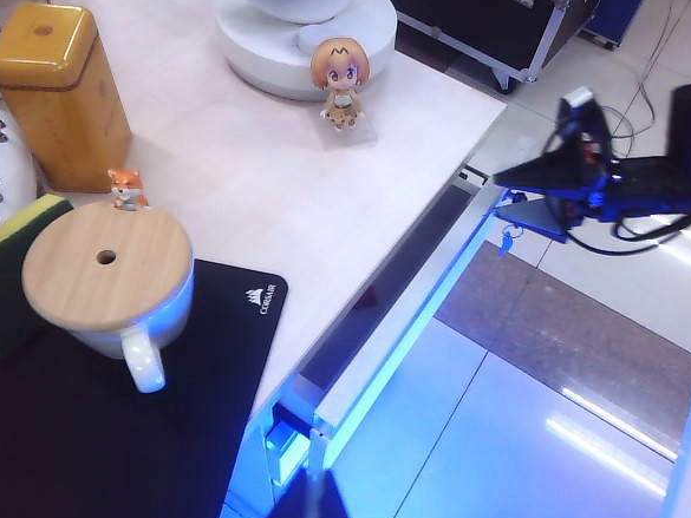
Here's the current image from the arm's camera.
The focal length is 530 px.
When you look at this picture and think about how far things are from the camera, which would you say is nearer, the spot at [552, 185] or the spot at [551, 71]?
the spot at [552, 185]
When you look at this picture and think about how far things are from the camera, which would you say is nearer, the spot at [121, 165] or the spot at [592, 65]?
the spot at [121, 165]
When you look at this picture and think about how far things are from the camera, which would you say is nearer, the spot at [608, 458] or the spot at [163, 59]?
the spot at [163, 59]
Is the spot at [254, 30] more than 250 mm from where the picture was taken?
yes
